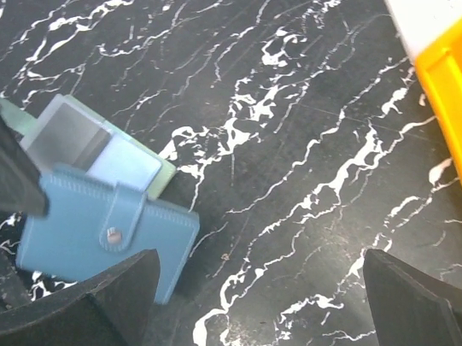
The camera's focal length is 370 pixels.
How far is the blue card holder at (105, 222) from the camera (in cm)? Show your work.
Physical span ~ 9.3 cm
Edge pixels: (45, 217), (184, 262)
Span in the image = sqrt((184 - 45)**2 + (262 - 217)**2) = 146 px
Distance = focal length * physical span / span in the image = 370 * 9.3 / 146 = 23.6 cm
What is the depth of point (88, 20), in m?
0.40
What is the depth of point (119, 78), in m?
0.38
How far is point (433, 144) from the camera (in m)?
0.30
